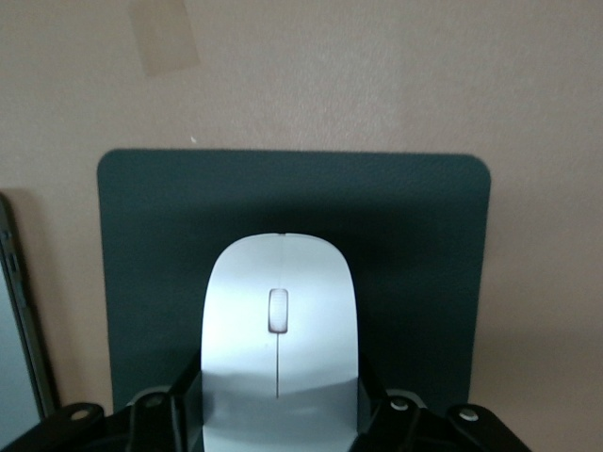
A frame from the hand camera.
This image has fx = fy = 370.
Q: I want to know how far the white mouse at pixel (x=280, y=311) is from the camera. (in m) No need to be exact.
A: 0.14 m
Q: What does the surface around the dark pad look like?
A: It is a plain tan or light brown surface.
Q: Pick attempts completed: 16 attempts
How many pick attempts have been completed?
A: 16 attempts have been completed.
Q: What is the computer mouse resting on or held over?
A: a dark mouse pad
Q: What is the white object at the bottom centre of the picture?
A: a computer mouse
